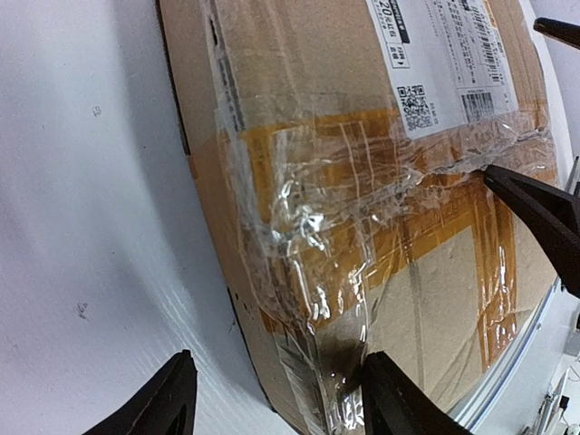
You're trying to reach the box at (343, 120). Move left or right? right
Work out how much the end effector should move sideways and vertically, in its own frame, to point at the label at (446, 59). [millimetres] 72 millimeters to the right, then 101 millimeters up
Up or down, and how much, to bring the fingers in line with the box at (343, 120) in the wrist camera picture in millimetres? 75 millimeters up
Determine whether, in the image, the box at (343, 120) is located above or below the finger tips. above
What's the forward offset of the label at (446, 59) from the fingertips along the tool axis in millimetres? 67 millimeters
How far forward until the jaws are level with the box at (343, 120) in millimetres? 27 millimeters
